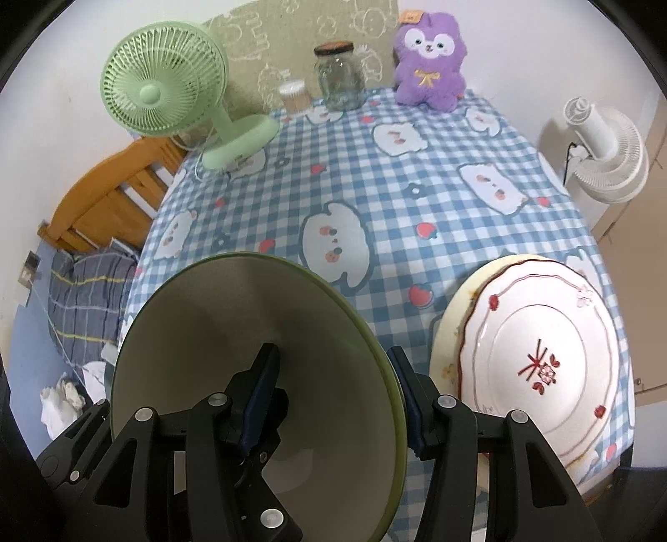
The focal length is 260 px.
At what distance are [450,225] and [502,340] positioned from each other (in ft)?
0.471

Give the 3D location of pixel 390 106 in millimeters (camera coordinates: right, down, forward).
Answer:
(113, -344, 395)

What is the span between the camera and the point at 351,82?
0.354 meters

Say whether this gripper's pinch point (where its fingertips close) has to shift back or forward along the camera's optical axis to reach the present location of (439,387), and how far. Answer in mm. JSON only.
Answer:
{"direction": "forward", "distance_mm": 31}

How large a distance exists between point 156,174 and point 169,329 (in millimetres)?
716

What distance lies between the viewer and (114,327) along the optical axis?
2.028 ft

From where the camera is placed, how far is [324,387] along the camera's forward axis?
99 millimetres

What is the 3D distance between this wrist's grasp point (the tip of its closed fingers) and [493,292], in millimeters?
135

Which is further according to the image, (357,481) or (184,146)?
(184,146)

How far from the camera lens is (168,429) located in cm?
6.2

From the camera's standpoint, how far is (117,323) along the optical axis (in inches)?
24.70

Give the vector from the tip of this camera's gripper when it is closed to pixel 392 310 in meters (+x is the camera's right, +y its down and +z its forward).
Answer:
(0.056, -0.014, 0.107)

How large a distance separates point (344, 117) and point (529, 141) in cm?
34.0

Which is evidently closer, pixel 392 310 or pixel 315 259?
pixel 392 310

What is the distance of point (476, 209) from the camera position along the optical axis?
263 mm

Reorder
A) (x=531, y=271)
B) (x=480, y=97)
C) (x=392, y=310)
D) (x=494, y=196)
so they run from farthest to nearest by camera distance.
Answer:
(x=480, y=97) > (x=494, y=196) > (x=392, y=310) > (x=531, y=271)

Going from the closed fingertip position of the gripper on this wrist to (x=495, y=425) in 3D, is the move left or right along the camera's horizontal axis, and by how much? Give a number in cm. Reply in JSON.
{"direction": "right", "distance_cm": 5.4}

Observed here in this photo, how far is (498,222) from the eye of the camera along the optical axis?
0.249 meters

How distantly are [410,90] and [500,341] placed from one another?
0.442 m

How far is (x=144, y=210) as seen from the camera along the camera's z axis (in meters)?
0.677

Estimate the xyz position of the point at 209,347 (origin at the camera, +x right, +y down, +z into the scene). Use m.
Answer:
(-0.063, 0.031, 0.118)

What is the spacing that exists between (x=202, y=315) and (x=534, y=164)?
1.502ft

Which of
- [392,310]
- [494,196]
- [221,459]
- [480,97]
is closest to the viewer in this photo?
[221,459]

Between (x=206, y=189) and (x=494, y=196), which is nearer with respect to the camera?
(x=494, y=196)

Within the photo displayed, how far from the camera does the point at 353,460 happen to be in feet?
0.257

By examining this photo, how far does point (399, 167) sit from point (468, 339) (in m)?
0.253

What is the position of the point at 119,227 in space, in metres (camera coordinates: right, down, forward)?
(-0.787, -0.218, 0.692)
